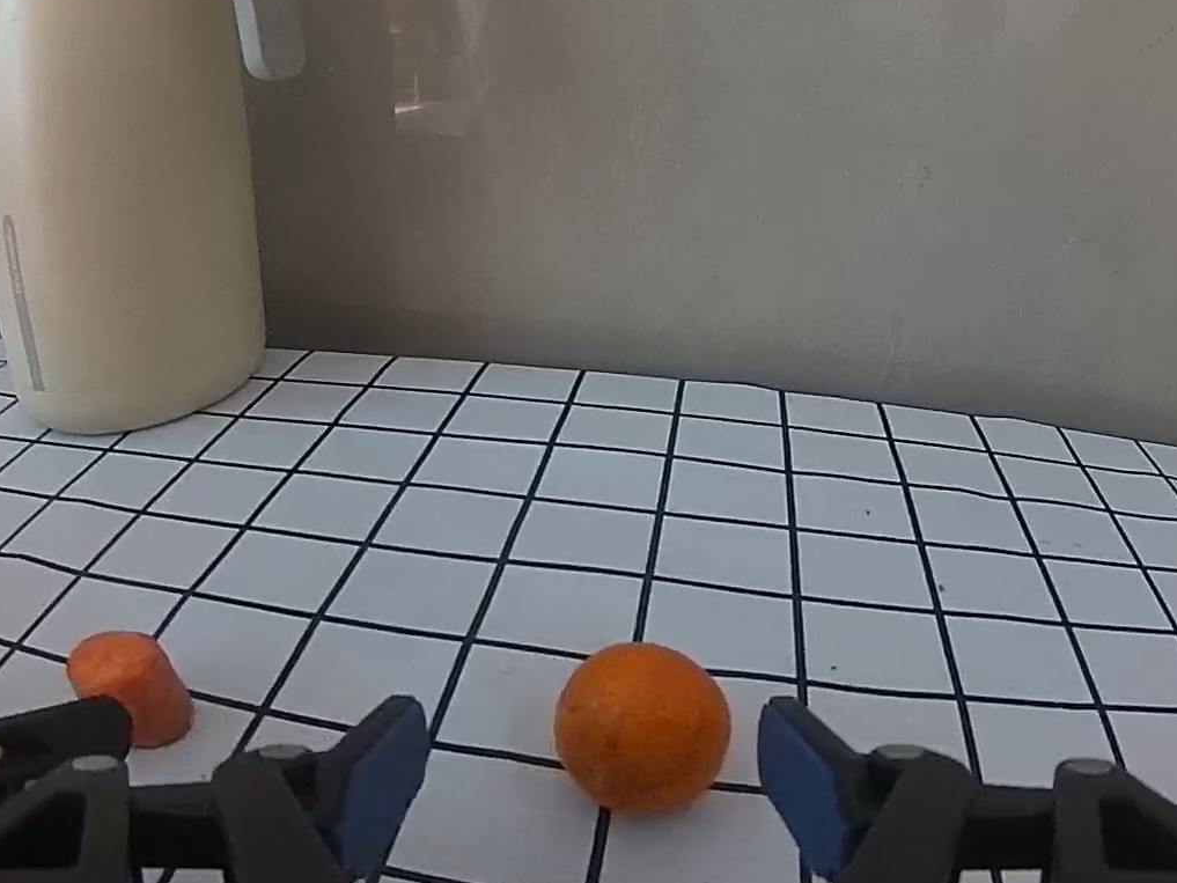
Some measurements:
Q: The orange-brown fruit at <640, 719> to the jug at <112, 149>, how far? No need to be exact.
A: about 29 cm
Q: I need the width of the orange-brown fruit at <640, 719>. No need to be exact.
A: about 4 cm
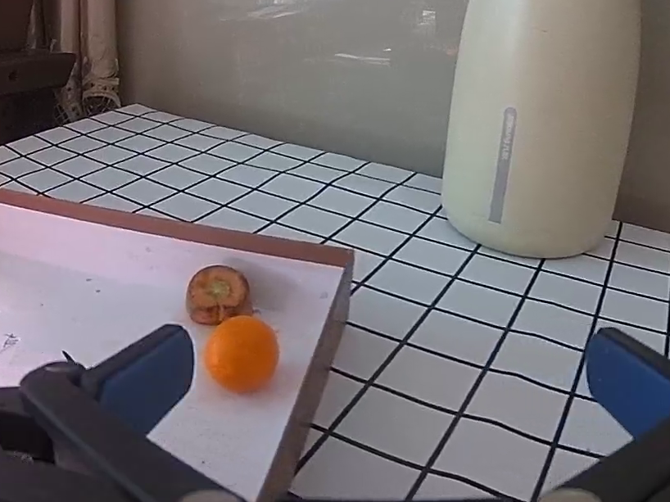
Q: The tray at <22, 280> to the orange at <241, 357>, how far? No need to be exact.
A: about 17 cm
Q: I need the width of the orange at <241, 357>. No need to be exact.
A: about 3 cm
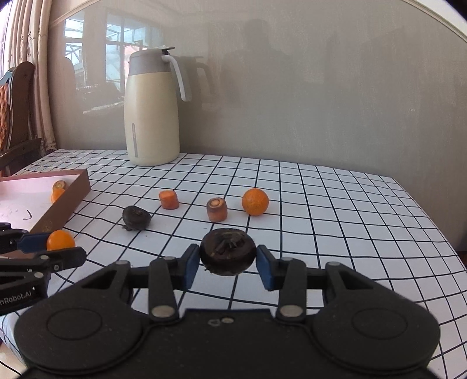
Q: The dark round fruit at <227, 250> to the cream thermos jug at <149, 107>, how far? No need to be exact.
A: about 40 cm
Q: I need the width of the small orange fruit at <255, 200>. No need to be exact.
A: about 4 cm
